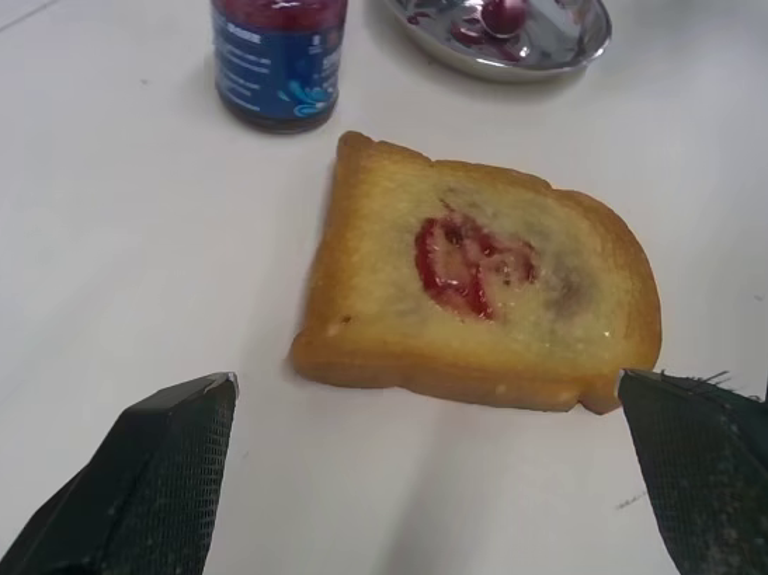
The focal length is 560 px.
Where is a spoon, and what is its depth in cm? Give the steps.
Position in the image: (513, 20)
Edges: (480, 19), (525, 19)
Size in the image = 525 - 480 = 45 px
Real size ~ 2.7 cm
Distance = focal length * real size / size in the image = 560 * 2.7 / 45 = 33.6 cm
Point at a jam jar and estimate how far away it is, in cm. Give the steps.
Position in the image: (275, 45)
Edges: (216, 65), (339, 65)
Size in the image = 339 - 216 = 123 px
Real size ~ 5.3 cm
Distance = focal length * real size / size in the image = 560 * 5.3 / 123 = 24.1 cm
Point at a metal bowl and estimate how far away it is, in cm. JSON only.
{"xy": [566, 34], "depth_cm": 33.5}
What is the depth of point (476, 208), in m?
0.230
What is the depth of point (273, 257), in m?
0.225
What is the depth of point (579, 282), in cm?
22.0
